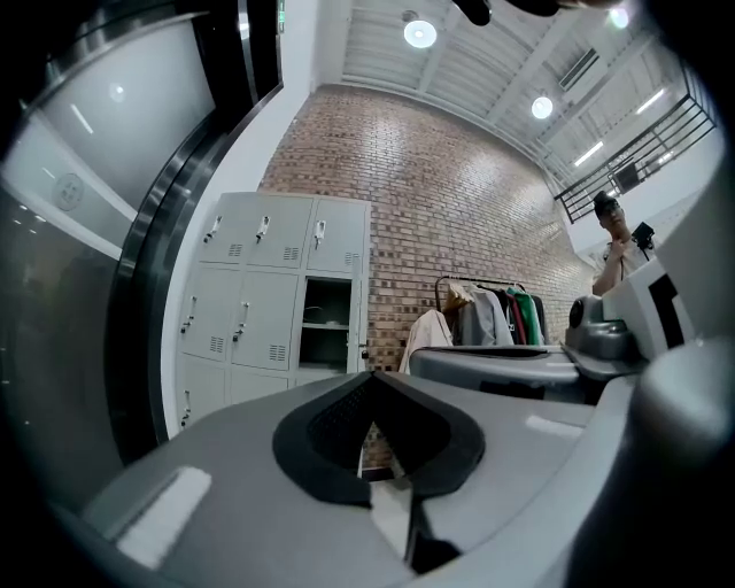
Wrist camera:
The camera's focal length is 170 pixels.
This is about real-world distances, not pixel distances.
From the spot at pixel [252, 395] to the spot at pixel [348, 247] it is 0.801 metres.
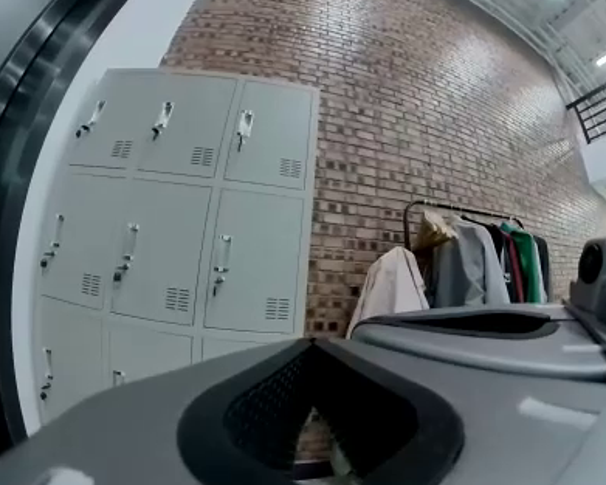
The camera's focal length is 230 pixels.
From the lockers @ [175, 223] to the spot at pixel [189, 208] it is 0.063 metres.
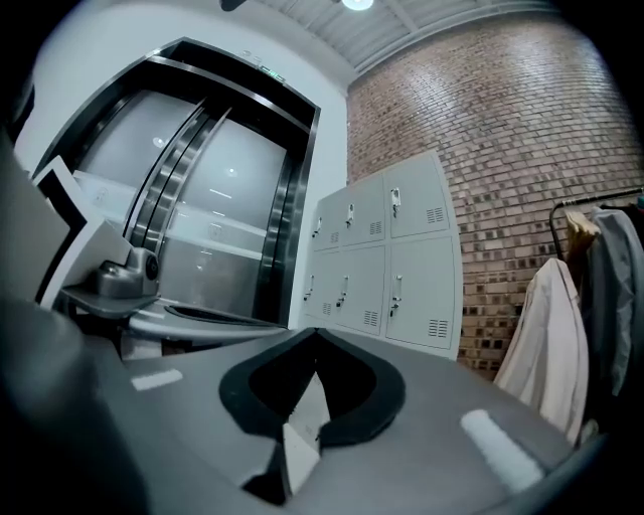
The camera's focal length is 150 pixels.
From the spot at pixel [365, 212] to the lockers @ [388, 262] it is 0.324 metres.
